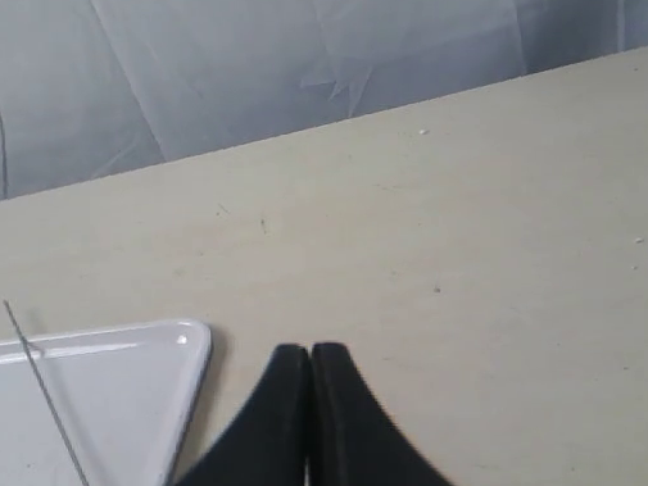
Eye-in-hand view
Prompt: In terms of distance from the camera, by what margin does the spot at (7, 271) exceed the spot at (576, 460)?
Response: The spot at (7, 271) is 27.5 cm farther back.

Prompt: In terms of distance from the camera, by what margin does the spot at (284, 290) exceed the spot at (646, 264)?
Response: The spot at (284, 290) is 6.0 cm farther back.

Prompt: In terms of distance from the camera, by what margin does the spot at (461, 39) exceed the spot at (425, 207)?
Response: The spot at (461, 39) is 24.8 cm farther back.

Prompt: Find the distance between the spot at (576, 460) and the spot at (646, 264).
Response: Roughly 15.4 cm.

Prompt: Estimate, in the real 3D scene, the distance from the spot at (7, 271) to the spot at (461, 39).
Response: I'd say 55.8 cm.

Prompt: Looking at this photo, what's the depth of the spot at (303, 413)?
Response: About 9.2 cm from the camera.

